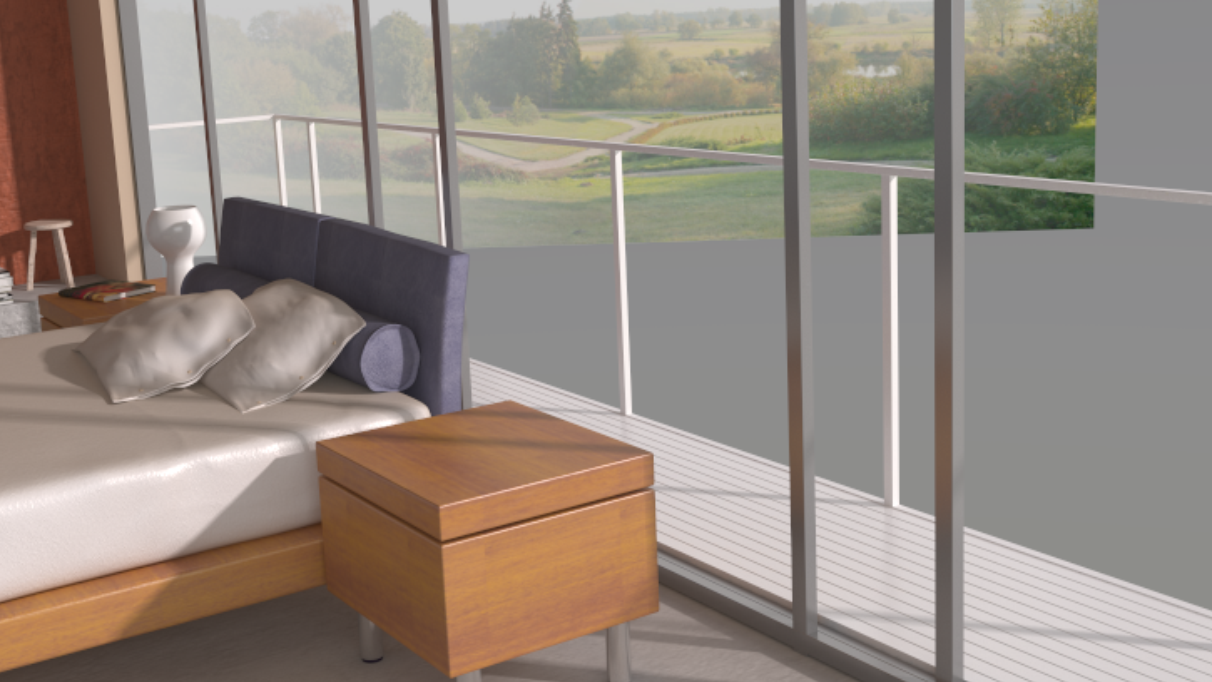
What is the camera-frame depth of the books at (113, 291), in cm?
576.4
